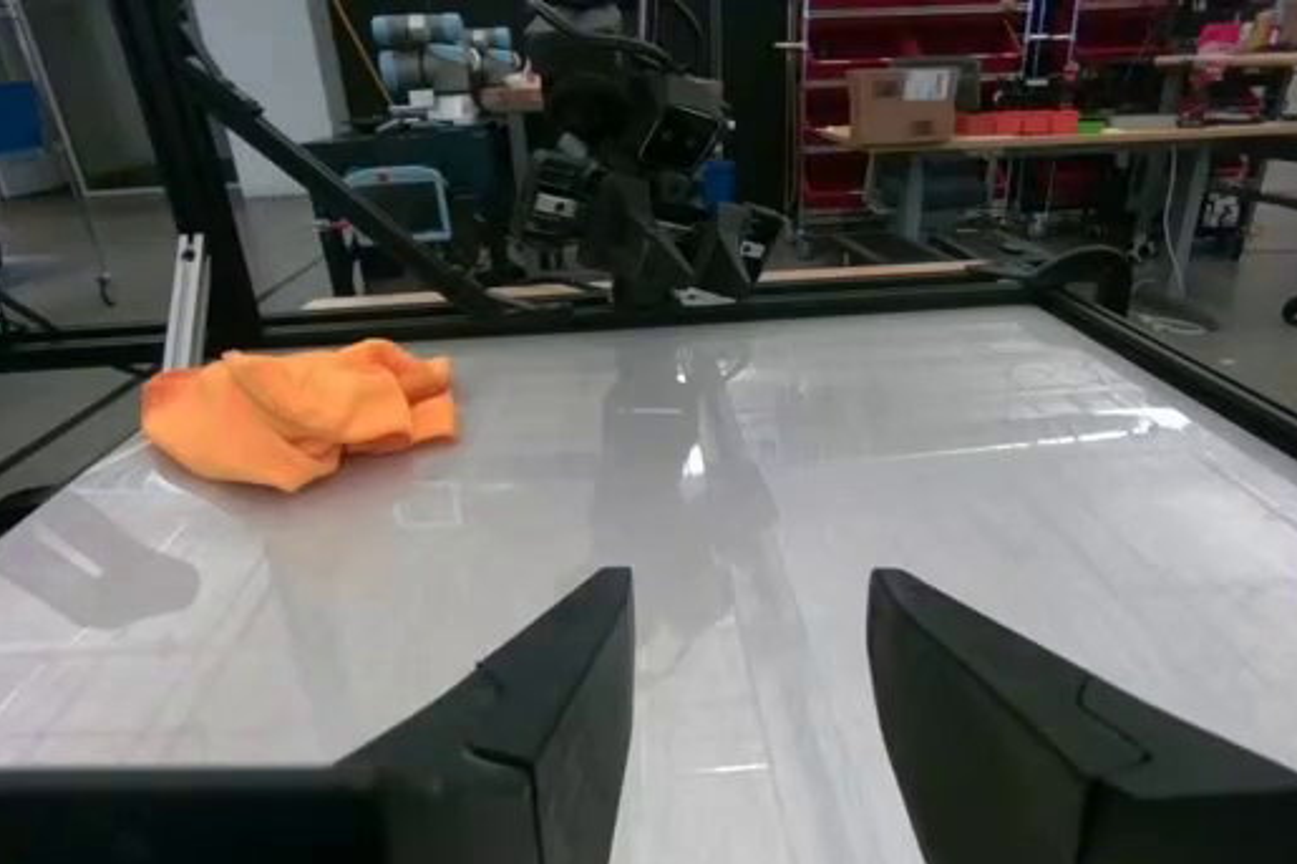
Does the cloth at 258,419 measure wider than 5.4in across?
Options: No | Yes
No
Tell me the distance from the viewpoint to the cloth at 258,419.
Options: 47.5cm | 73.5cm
47.5cm
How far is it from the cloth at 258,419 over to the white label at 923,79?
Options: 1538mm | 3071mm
3071mm
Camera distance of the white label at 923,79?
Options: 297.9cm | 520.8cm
297.9cm
